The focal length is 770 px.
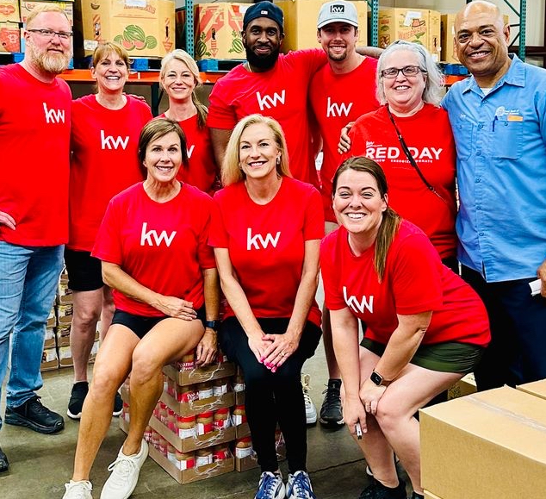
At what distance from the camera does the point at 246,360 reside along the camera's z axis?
10.3 ft

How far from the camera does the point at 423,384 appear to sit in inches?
111

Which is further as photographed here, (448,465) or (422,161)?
(422,161)

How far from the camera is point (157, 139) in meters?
3.23

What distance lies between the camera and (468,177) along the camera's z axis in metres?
3.00

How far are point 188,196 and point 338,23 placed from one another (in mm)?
1136

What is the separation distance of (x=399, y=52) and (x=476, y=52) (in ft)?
1.05

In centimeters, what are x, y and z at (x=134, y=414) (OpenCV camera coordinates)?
(-57, 68, 316)

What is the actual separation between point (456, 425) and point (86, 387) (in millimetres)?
2326

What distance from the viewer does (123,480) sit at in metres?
3.13

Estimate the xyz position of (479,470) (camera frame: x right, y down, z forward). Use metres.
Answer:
(0.58, 0.62, 2.19)

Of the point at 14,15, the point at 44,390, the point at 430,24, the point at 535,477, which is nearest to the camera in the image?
the point at 535,477

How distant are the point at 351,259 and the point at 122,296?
108 cm

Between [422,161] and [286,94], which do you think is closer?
[422,161]

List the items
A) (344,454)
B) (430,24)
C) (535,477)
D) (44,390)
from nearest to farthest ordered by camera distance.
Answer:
1. (535,477)
2. (344,454)
3. (44,390)
4. (430,24)

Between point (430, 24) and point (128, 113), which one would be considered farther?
point (430, 24)

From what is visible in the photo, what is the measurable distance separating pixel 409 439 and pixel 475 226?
0.86 meters

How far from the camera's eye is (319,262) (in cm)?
328

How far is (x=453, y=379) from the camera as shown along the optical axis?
2.88 m

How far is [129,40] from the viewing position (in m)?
7.11

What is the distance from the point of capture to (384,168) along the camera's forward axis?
3.11 metres

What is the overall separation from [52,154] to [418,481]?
208cm

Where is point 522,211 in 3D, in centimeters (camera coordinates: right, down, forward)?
(94, -14, 290)
